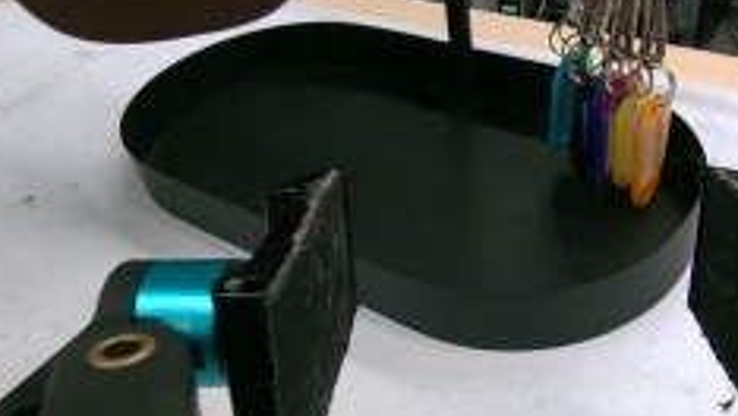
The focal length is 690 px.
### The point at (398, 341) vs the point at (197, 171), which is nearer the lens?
point at (398, 341)

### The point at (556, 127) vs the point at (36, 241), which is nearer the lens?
point at (556, 127)

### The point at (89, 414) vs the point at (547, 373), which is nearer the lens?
point at (89, 414)

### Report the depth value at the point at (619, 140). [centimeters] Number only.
26.3

